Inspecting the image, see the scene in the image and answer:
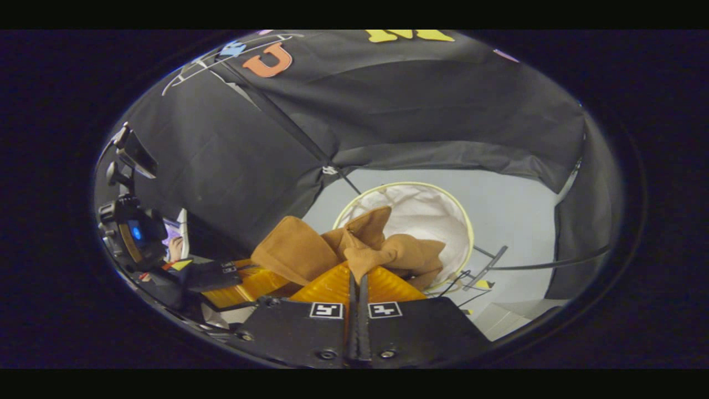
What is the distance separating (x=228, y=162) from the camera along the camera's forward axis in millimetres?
788

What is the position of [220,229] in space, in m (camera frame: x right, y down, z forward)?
(-1.026, 0.145, 0.936)

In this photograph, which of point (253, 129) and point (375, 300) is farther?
point (253, 129)

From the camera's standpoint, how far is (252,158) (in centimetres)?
84.2

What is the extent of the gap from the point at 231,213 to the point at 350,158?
1000mm

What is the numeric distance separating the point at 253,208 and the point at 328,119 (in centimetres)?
92.9

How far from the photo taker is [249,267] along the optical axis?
0.992ft

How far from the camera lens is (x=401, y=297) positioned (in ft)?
0.283

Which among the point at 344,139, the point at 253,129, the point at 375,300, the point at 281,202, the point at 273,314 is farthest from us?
the point at 281,202

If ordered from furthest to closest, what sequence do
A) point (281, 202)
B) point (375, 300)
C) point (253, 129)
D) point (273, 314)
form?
point (281, 202) → point (253, 129) → point (375, 300) → point (273, 314)

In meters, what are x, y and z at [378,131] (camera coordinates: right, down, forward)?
(0.136, -0.529, 0.849)

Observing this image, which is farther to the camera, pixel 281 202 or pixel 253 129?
pixel 281 202

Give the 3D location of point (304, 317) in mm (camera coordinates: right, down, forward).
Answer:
(-24, 57, 61)

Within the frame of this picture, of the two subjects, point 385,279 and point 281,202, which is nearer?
point 385,279

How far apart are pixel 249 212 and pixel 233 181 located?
1.034ft

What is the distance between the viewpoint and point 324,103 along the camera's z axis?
622 mm

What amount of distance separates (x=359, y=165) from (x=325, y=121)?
43.1cm

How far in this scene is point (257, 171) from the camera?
96.3cm

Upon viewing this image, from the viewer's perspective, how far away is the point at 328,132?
33.00 inches

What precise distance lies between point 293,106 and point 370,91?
1.241 feet

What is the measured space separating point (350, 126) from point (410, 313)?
959 millimetres

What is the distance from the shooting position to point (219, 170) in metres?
0.794

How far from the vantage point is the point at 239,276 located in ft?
0.850
